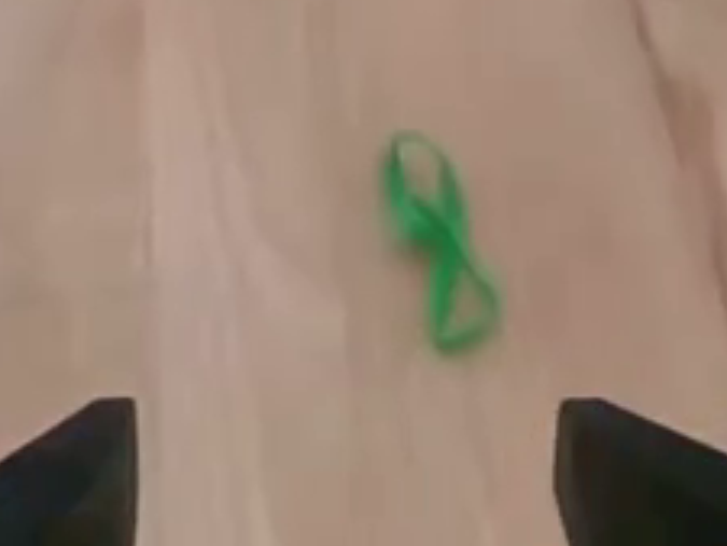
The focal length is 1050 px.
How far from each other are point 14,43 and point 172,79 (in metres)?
0.048

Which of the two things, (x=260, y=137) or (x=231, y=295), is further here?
(x=260, y=137)

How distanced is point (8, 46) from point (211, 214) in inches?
3.26

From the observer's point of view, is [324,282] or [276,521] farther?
[324,282]

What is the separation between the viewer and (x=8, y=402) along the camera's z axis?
241 millimetres

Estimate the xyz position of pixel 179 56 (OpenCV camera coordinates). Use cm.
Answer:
(-5.3, -6.1, 29.3)

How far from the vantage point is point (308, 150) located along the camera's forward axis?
11.05 inches

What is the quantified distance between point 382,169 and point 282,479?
89 mm

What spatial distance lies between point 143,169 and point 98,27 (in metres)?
0.052

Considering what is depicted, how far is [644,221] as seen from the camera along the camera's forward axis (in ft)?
0.910

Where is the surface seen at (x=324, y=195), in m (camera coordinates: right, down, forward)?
(-0.011, -0.020, 0.274)

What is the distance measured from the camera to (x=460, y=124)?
28.8 centimetres

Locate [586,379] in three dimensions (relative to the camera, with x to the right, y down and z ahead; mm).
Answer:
(52, 25, 255)

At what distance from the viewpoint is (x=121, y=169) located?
274 millimetres

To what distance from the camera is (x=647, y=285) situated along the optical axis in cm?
26.8

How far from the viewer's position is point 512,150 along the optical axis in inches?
11.24

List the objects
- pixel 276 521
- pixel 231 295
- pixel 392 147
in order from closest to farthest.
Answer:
pixel 276 521, pixel 231 295, pixel 392 147

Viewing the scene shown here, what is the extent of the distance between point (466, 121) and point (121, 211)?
9.6 cm

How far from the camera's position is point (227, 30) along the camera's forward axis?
0.981 ft

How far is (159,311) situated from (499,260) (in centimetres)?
8.6

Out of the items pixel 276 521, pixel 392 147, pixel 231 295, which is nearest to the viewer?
pixel 276 521

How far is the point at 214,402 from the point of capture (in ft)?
0.803

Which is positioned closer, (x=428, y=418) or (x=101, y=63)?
(x=428, y=418)
